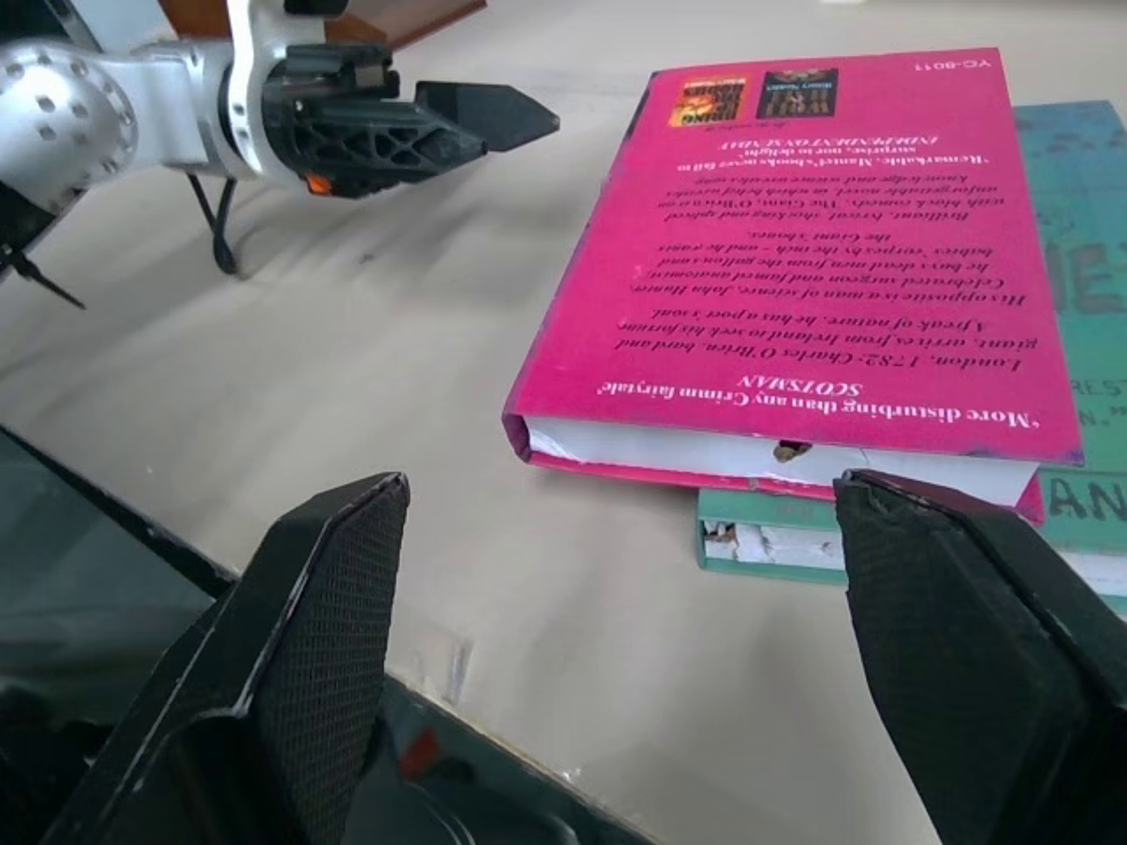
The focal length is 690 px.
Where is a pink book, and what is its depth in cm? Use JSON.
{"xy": [803, 294], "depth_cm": 22.9}
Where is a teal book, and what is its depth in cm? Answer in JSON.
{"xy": [1075, 141], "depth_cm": 29.6}
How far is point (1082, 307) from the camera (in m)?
0.240
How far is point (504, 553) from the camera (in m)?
0.255
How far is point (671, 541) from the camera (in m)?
0.246
